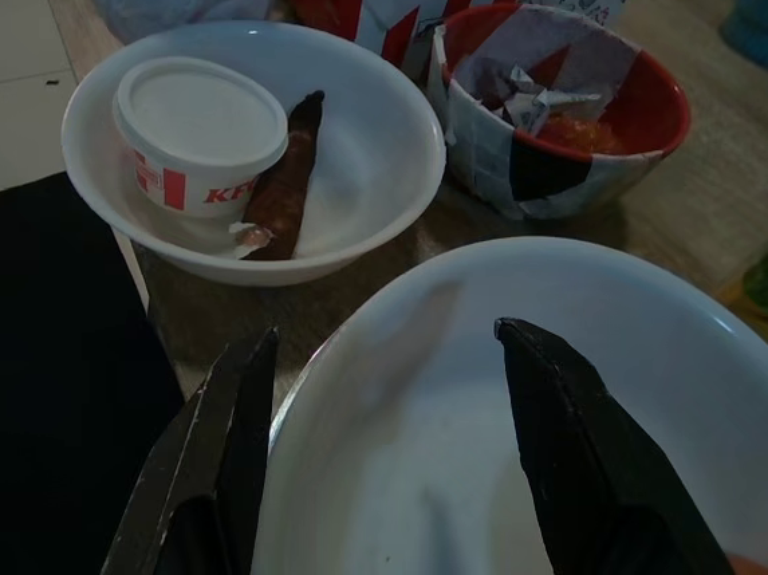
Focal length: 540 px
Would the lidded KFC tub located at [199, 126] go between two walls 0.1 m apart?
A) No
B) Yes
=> B
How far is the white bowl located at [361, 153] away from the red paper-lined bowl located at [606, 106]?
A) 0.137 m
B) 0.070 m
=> A
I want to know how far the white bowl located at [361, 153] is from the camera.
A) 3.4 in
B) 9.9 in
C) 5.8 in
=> B
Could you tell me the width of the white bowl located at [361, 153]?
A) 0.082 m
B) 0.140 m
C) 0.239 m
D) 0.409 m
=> B
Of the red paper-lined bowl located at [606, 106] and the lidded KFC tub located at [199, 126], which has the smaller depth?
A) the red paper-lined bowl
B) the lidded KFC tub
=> B
